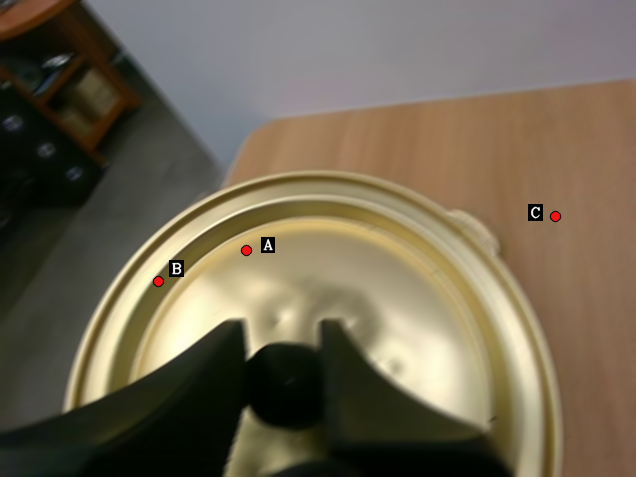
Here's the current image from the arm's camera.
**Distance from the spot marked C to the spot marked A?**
26.0 centimeters

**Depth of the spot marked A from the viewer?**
16.6 centimeters

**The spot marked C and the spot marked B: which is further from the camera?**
The spot marked C

